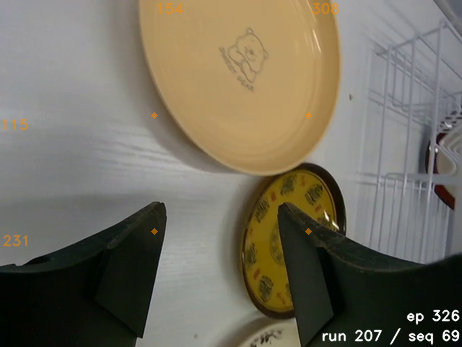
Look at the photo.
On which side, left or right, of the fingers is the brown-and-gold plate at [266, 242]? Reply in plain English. The side of the gripper that the brown-and-gold plate at [266, 242] is on is the right.
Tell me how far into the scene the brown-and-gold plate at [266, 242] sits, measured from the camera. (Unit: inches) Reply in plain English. The camera depth at the brown-and-gold plate at [266, 242] is 10.3 inches.
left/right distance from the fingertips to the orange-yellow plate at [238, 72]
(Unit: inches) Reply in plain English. The left/right gap between the gripper fingers and the orange-yellow plate at [238, 72] measures 0.4 inches right.
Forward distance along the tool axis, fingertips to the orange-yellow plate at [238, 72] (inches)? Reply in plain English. Along the gripper's pointing direction, the orange-yellow plate at [238, 72] lies ahead of the fingertips by 5.2 inches.
